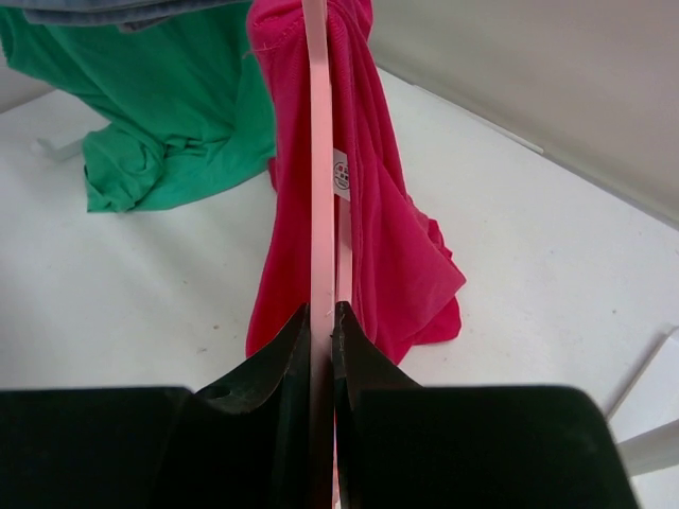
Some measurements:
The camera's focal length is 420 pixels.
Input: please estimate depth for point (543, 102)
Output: Roughly 59.3 centimeters from the viewpoint.
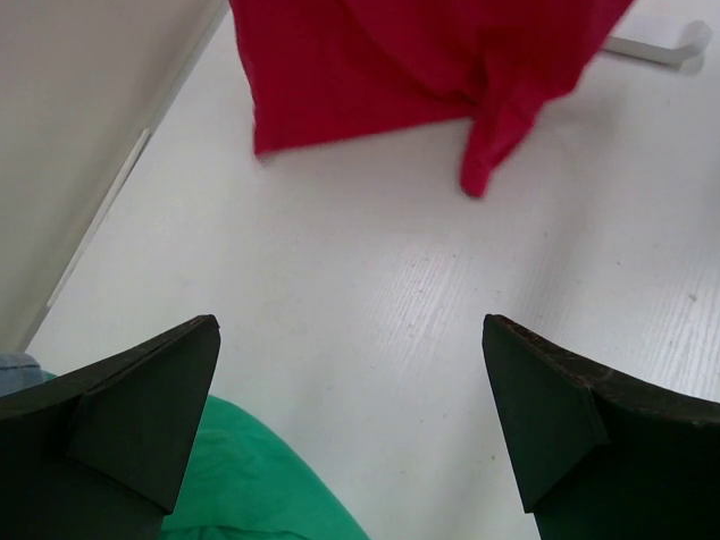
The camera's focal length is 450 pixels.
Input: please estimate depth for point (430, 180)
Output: Roughly 43.7 centimeters from the viewpoint.
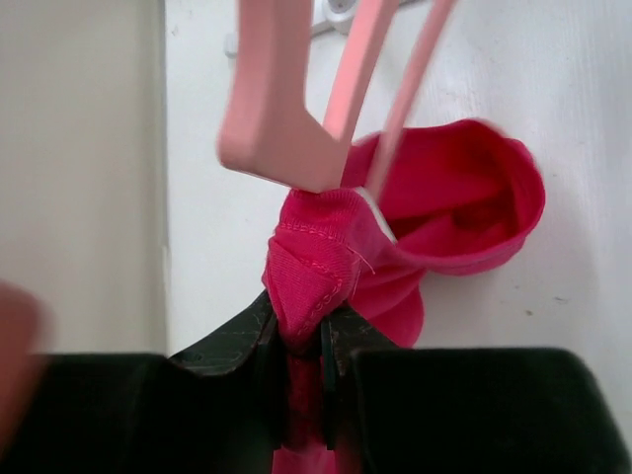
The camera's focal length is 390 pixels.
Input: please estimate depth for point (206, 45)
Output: Roughly 57.9 centimeters from the viewpoint.
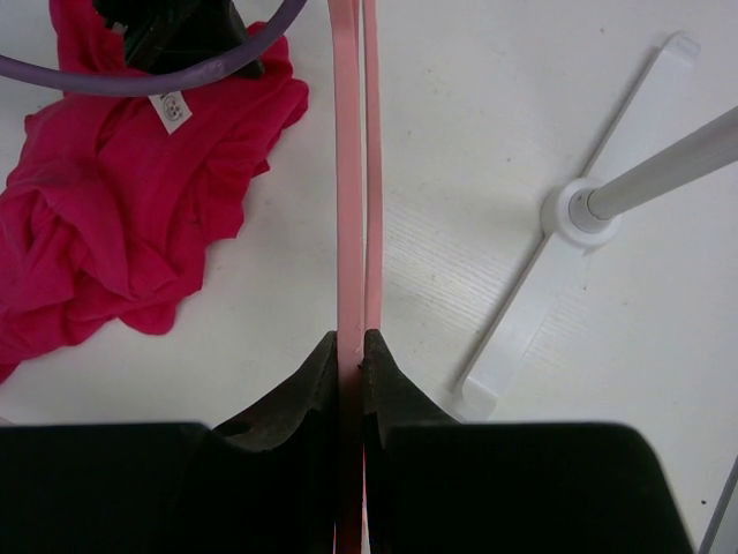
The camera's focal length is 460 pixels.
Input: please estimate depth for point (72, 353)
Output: Roughly 34.2 centimeters from the viewpoint.
